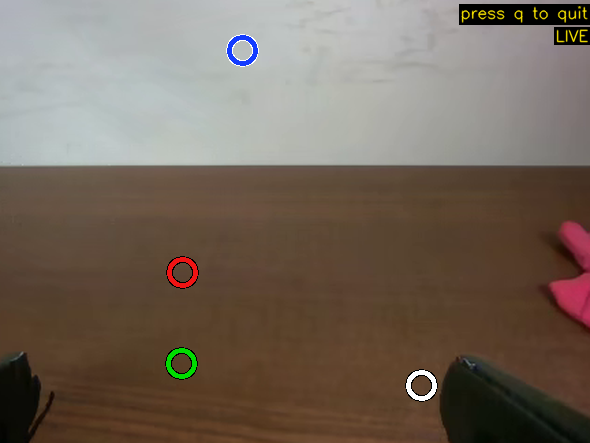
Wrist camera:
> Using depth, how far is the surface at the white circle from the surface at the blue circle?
16.8 inches or so.
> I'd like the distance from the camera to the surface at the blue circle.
Maybe 21.5 inches.
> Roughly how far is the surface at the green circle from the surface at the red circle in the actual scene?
Close to 4.3 inches.
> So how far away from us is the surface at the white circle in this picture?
I'd say 12.1 inches.
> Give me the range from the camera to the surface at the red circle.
The depth is 15.9 inches.
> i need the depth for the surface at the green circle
Somewhere near 12.3 inches.
